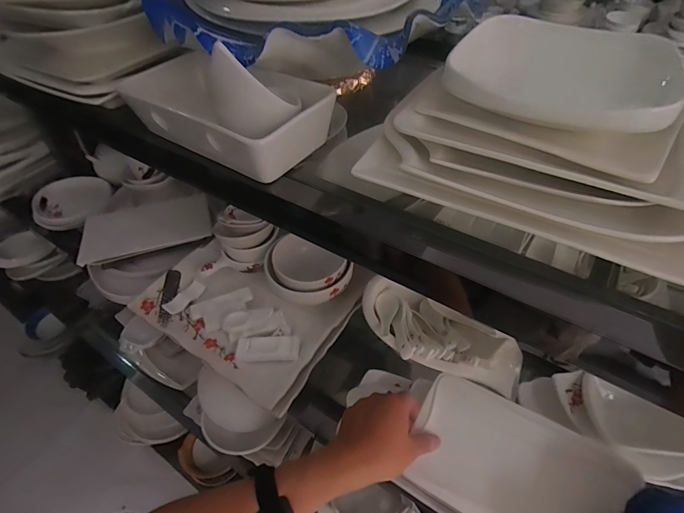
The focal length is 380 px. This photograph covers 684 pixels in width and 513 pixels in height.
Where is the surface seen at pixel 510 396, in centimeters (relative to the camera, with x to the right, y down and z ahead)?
(25.9, 21.6, 58.3)

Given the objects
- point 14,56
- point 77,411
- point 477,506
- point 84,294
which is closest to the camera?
point 477,506

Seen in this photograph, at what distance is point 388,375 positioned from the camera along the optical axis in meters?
0.60

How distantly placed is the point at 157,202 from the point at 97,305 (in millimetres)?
454

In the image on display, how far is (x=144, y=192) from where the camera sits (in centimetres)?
85.3

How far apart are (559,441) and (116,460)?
1.68m

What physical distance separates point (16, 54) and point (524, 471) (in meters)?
0.95

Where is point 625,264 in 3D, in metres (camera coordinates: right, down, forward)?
(0.229, 0.006, 0.307)

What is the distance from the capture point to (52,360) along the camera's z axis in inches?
67.13

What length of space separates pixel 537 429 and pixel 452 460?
0.12 m

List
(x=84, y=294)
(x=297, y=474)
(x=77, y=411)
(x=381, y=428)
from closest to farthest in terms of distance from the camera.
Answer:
(x=297, y=474)
(x=381, y=428)
(x=84, y=294)
(x=77, y=411)

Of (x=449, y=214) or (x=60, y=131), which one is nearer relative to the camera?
(x=449, y=214)

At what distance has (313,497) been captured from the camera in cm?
38.4

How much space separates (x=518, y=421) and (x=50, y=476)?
1957 millimetres

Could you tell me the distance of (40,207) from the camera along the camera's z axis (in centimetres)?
89.0

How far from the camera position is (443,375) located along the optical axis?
52.5 centimetres

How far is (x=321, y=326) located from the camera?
0.62 m

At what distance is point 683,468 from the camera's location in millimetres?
466

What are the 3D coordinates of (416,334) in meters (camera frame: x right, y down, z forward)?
(0.108, 0.114, 0.552)

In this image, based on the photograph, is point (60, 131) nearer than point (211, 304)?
No

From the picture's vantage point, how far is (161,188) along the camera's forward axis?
2.847ft

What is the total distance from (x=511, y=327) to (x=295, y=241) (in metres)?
0.45

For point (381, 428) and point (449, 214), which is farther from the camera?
point (449, 214)
